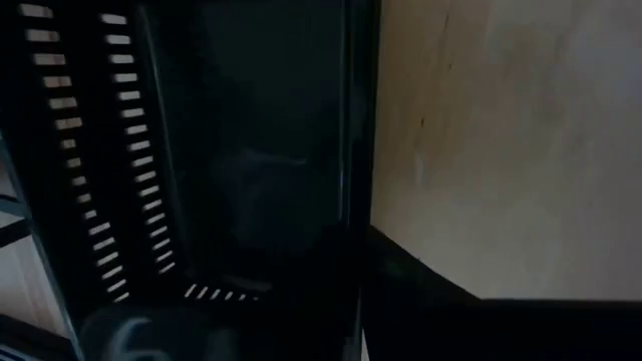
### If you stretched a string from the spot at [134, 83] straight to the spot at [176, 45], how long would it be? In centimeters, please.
roughly 3 cm

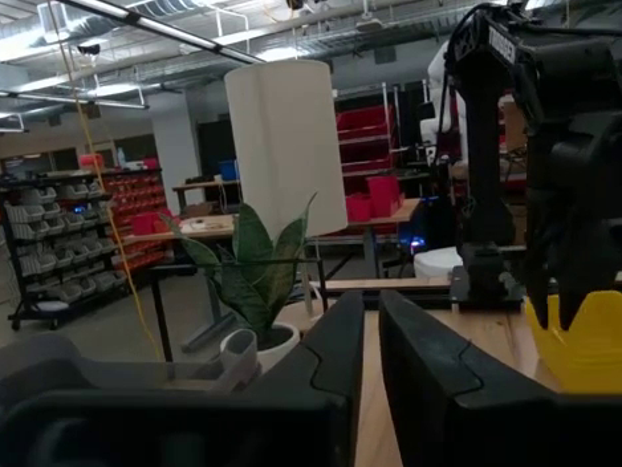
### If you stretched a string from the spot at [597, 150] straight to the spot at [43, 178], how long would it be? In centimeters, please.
roughly 409 cm

